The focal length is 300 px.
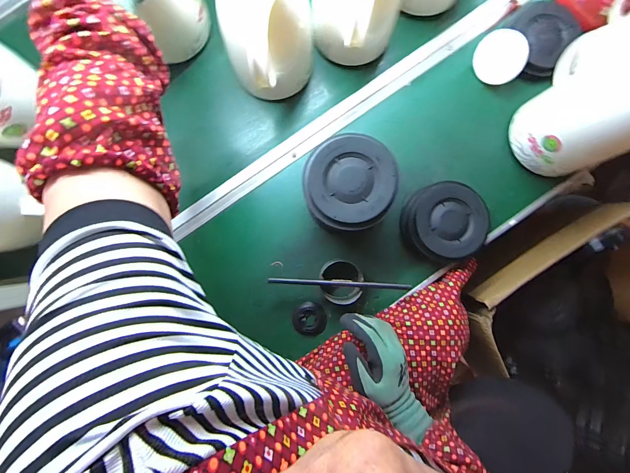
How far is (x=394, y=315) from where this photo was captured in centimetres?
51.5

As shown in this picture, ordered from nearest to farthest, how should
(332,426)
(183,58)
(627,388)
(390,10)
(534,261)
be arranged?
(332,426) < (390,10) < (183,58) < (534,261) < (627,388)

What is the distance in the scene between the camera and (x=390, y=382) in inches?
16.17

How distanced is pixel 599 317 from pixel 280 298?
96.4 cm

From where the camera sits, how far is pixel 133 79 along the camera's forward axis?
300 millimetres

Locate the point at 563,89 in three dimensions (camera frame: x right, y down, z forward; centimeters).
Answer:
(41.6, -24.7, 50.3)

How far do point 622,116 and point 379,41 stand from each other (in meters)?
0.384

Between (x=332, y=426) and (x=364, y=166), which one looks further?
(x=364, y=166)

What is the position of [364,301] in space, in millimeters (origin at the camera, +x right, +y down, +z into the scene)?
(94, 123, 569)

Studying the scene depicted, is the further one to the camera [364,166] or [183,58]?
[183,58]

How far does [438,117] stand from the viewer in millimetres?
584

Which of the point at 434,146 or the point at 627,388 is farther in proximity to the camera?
the point at 627,388

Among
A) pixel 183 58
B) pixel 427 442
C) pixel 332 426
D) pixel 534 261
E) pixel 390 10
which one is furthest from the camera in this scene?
pixel 534 261

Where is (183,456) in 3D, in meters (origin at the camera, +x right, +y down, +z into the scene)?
(-0.070, 0.117, 0.160)

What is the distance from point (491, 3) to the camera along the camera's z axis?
0.613m

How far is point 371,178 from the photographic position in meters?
0.445

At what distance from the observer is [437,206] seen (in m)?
0.536

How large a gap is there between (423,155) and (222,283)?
1.483 ft

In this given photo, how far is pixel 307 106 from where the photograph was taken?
618 mm

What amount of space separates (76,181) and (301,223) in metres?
0.375

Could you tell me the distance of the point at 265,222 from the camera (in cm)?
58.1

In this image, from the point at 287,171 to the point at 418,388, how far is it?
438 mm

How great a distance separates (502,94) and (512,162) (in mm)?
138
